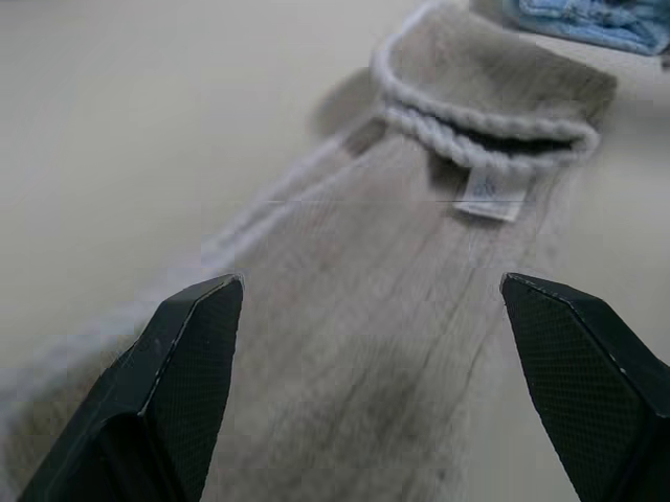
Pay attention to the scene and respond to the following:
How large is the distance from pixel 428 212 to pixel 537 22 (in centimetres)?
27.2

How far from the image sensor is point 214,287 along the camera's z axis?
0.086m

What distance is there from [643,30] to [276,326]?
396 millimetres

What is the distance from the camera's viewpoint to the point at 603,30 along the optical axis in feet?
1.110

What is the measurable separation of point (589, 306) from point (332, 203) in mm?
119

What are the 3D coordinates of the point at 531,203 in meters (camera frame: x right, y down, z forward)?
(0.090, -0.023, 0.188)

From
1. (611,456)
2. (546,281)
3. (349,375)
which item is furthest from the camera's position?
(349,375)

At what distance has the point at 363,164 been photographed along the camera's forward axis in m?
0.194

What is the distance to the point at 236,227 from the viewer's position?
16.6cm

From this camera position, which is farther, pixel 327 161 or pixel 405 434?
pixel 327 161

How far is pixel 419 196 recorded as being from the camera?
0.607ft

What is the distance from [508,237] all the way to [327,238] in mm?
77

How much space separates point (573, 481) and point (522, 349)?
28 millimetres

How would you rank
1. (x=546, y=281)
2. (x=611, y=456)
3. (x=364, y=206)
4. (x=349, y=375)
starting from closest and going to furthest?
(x=611, y=456) < (x=546, y=281) < (x=349, y=375) < (x=364, y=206)

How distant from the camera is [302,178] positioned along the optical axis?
189mm

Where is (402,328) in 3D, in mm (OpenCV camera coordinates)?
(23, 26, 141)

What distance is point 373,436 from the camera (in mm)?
116

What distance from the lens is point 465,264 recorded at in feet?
0.538

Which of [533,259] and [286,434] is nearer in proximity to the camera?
[286,434]

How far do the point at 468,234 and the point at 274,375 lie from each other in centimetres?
10.1

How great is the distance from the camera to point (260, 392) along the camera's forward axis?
12.0 centimetres

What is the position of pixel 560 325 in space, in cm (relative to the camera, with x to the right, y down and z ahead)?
(4.2, 1.4, 7.7)

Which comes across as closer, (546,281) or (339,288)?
(546,281)
